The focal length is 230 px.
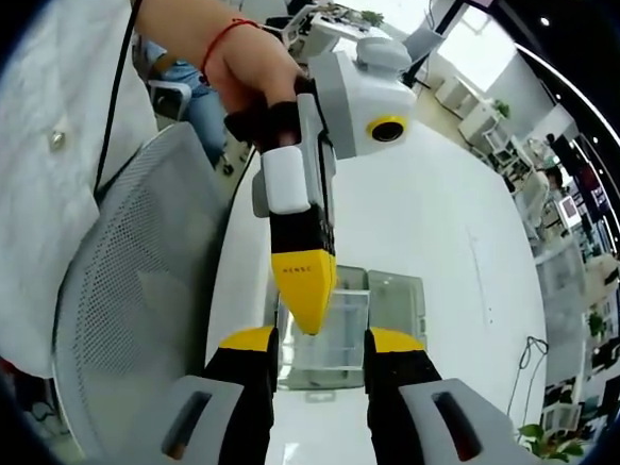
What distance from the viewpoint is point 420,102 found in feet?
9.443

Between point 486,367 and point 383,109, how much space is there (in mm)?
566

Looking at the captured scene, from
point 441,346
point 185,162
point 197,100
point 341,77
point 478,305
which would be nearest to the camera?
point 341,77

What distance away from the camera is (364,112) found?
117 mm

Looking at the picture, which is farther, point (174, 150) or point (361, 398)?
point (361, 398)

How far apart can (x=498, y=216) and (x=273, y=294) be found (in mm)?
829

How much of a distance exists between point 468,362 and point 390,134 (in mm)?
468

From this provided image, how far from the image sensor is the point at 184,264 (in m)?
0.250

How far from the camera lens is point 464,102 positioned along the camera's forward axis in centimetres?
313.6

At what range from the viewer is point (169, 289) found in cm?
22.5

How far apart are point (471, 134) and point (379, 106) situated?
12.646ft

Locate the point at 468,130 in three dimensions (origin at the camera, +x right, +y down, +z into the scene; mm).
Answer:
(2557, -1668, 2715)

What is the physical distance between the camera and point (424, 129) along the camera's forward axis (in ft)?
2.275

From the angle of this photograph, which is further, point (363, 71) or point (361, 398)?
point (361, 398)

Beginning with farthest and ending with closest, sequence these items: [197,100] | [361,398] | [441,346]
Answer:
[197,100], [441,346], [361,398]

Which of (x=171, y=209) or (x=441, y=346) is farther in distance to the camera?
(x=441, y=346)

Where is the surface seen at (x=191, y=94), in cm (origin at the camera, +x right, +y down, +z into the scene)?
(-51.5, -58.5, 73.3)

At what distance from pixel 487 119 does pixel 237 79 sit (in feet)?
12.631

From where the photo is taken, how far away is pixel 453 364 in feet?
1.014

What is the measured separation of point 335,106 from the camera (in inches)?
4.48

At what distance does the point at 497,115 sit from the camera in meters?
2.183

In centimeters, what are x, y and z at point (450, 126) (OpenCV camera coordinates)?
(229.7, -176.4, 288.6)

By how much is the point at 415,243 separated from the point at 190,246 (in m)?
0.389
